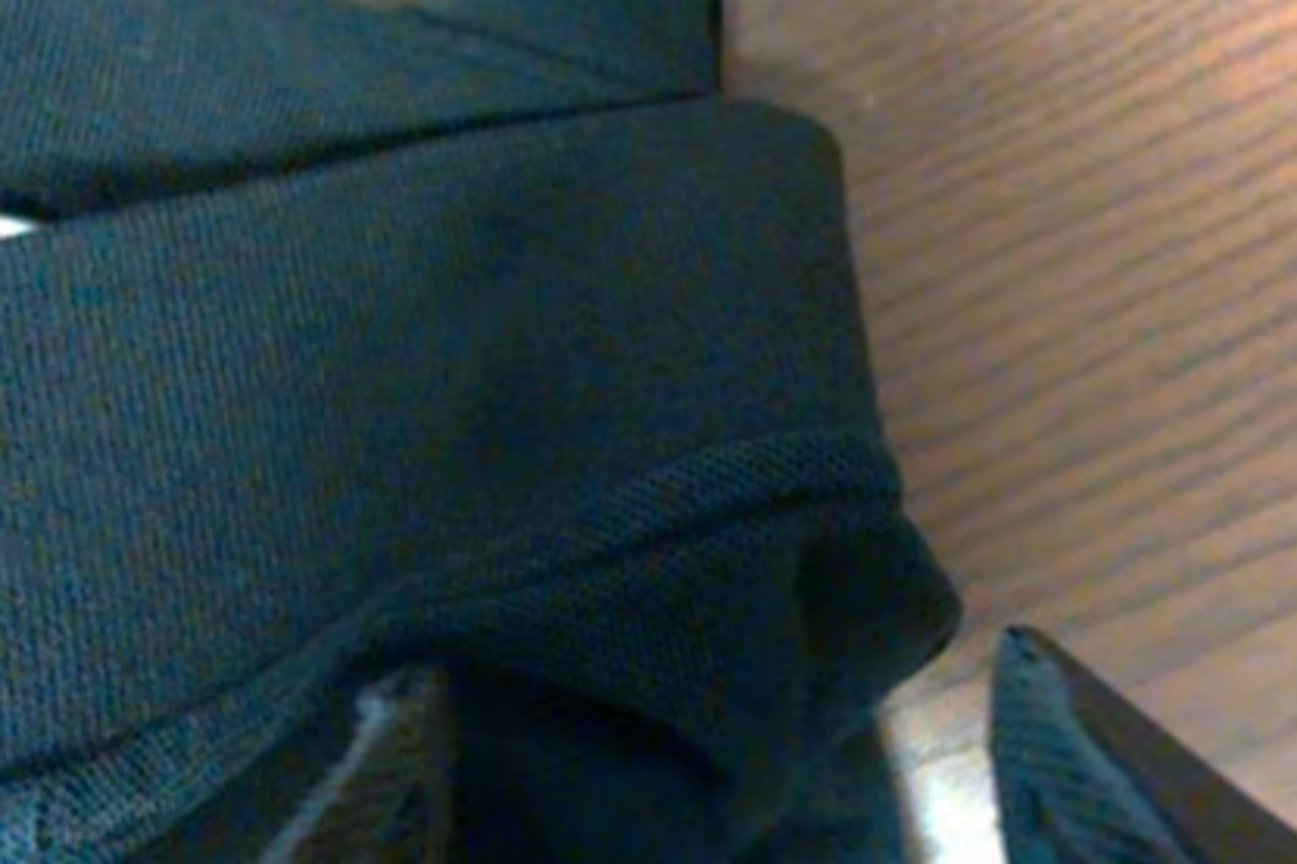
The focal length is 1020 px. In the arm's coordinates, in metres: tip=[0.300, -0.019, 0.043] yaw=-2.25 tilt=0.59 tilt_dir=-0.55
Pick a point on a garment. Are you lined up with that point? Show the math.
Garment: at (381, 432)
Spot straight below the gripper: (729, 680)
Error right in the picture ≈ -0.042 m
Error up in the picture ≈ 0.028 m
Picture right, in the arm's axes = (cos(yaw), sin(yaw)) = (cos(-2.25), sin(-2.25)) = (-0.628, -0.778)
Picture up, in the arm's axes = (-sin(yaw), cos(yaw)) = (0.778, -0.628)
Move = error right × picture right + error up × picture up = -0.042 × (-0.628, -0.778) + 0.028 × (0.778, -0.628) = (0.048, 0.015) m
Goal = tip + move = (0.300, -0.019) + (0.048, 0.015) = (0.348, -0.004) m
Length of the move = √(0.048² + 0.015²) = 0.050 m
Lined up (within 0.02 m)? 0.050 ≥ 0.02, so no
